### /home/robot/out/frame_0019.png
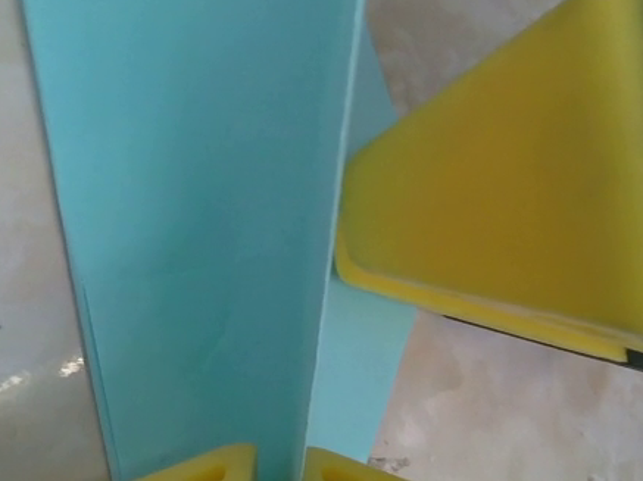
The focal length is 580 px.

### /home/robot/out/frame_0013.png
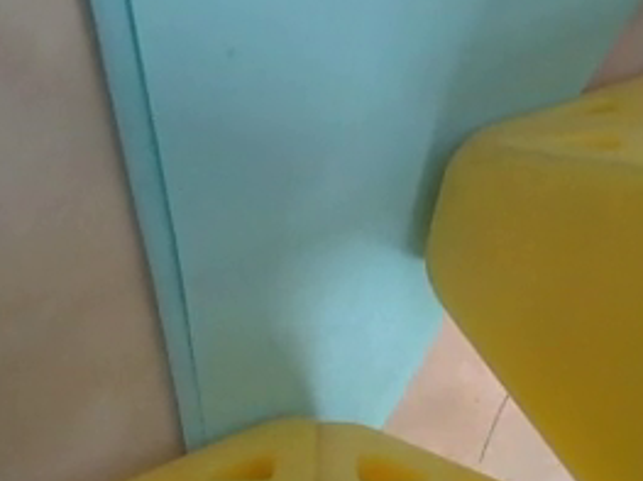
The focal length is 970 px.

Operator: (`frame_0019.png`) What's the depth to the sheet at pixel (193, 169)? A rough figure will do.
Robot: The depth is 0.11 meters.
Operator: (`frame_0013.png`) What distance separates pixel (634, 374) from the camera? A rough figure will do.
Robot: Looks like 0.07 meters.
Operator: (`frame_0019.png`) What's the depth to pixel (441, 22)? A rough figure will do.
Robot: Maybe 0.19 meters.
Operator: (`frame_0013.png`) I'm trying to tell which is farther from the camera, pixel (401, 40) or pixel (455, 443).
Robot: Pixel (455, 443), it's more distant.
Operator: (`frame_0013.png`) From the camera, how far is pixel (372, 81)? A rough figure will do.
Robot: It's roughly 0.08 meters from the lens.
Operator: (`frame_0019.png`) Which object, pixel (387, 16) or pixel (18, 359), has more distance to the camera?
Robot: Pixel (387, 16), by depth.
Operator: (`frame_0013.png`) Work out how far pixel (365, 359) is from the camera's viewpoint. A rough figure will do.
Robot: 0.10 meters or so.
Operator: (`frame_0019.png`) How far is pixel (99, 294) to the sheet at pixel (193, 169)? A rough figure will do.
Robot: About 0.03 meters, straight-line.
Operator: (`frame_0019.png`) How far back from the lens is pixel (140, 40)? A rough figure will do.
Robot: Somewhere near 0.11 meters.
